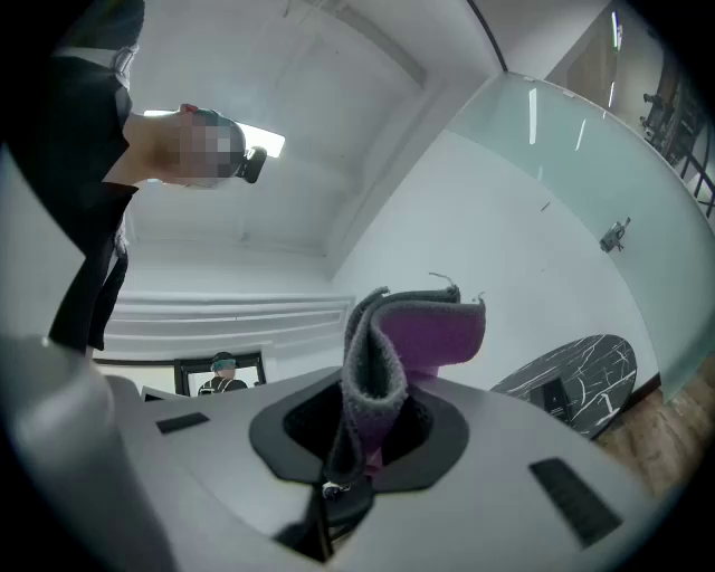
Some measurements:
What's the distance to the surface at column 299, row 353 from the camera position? about 1.73 metres
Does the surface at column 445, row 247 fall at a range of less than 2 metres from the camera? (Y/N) Y
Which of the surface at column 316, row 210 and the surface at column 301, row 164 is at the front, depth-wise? the surface at column 301, row 164
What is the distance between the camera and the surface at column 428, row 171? about 1.26 metres
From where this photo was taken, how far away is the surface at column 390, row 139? about 1.52 metres
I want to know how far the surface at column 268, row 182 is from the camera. about 1.52 metres
